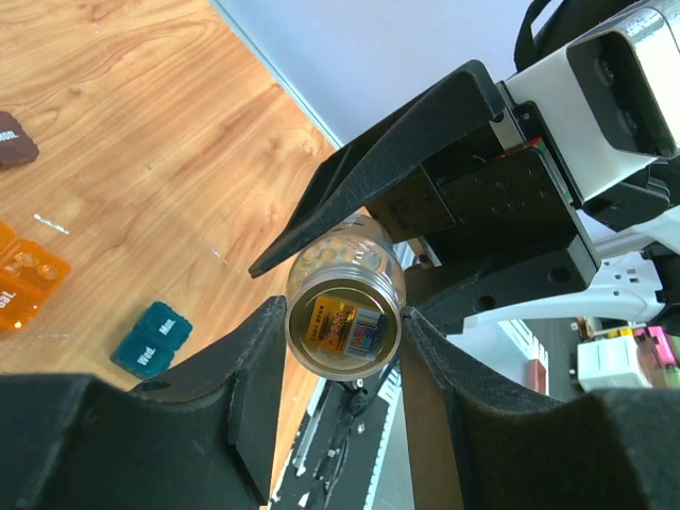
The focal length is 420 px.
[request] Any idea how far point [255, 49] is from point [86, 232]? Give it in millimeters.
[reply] About 397 mm.
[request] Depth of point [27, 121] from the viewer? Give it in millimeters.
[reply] About 339 mm.
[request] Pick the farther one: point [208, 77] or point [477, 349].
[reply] Point [477, 349].
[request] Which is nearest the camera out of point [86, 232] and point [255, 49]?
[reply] Point [86, 232].
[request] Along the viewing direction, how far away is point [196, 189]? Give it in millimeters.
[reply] About 437 mm.
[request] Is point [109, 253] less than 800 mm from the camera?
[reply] Yes.
